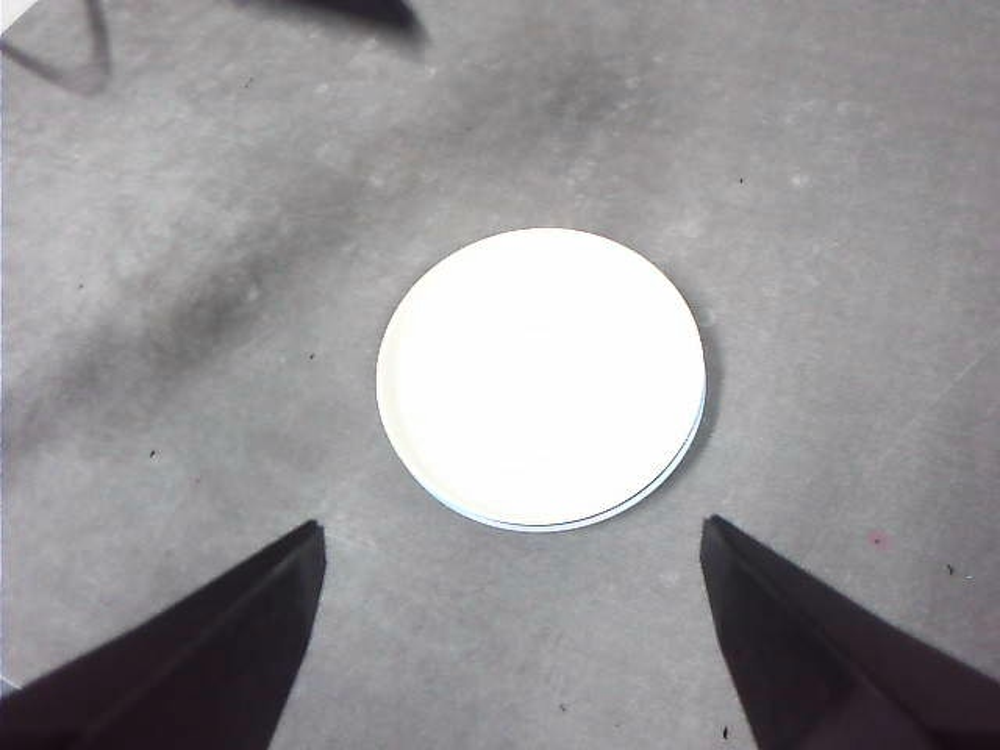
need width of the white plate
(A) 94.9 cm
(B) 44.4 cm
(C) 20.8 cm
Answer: C
